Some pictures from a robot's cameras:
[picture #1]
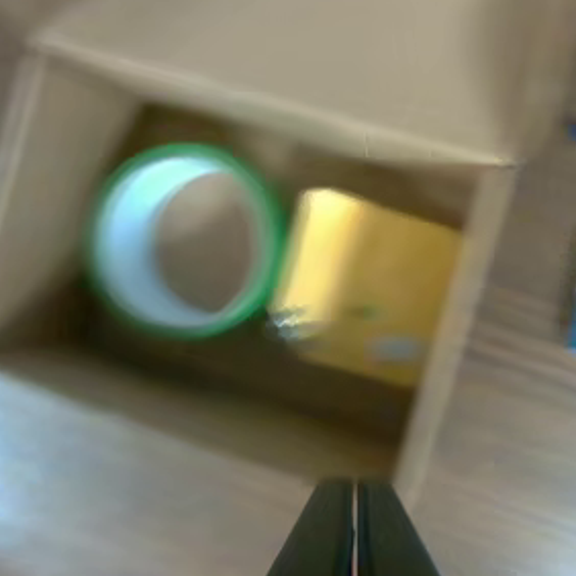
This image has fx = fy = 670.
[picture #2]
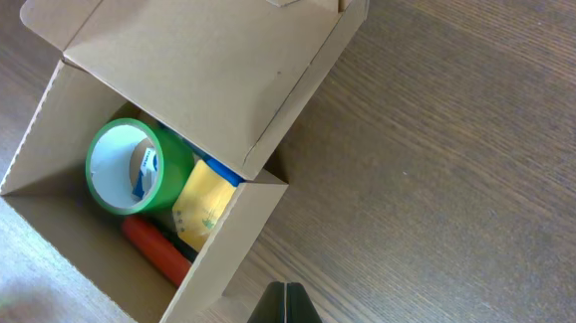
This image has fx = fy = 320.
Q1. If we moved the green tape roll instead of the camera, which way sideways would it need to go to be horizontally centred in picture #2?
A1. Right

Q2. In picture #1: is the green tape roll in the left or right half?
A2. Left

